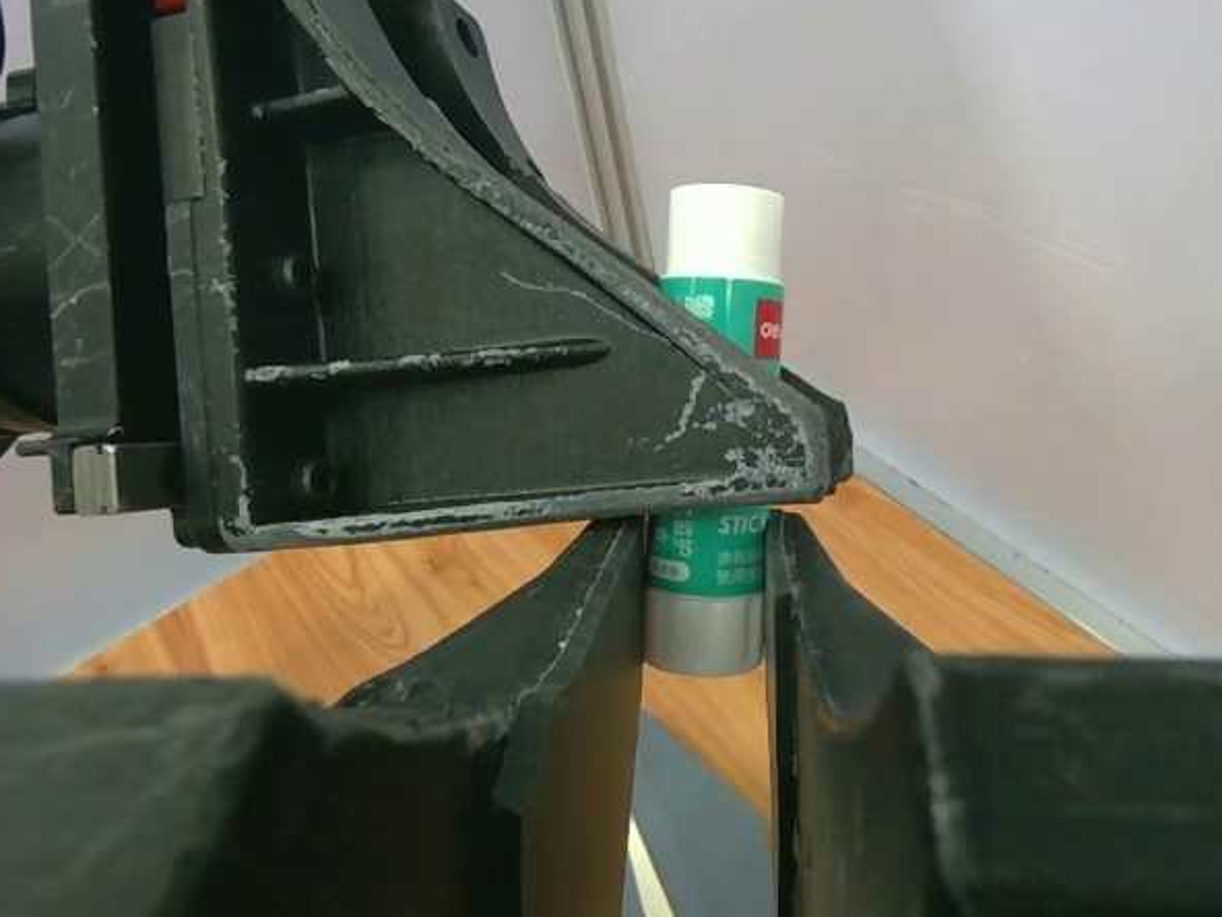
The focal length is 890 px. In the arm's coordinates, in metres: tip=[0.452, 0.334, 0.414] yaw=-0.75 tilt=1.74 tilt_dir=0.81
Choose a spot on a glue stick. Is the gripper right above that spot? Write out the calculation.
Glue stick: at (723, 215)
Spot straight below the gripper: (707, 523)
Gap right in the image ≈ 0.008 m
Gap up in the image ≈ 0.015 m
Image right, in the arm's axes = (cos(yaw), sin(yaw)) = (cos(-0.75), sin(-0.75)) = (0.732, -0.682)
Image up, in the arm's axes = (-sin(yaw), cos(yaw)) = (0.682, 0.732)
Move = gap right × image right + gap up × image up = 0.008 × (0.732, -0.682) + 0.015 × (0.682, 0.732) = (0.016, 0.006) m
New position = tip + move = (0.452, 0.334) + (0.016, 0.006) = (0.468, 0.340) m
Distance to move = √(0.016² + 0.006²) = 0.017 m
Lined up (within 0.02 m)? 0.017 < 0.02, so yes
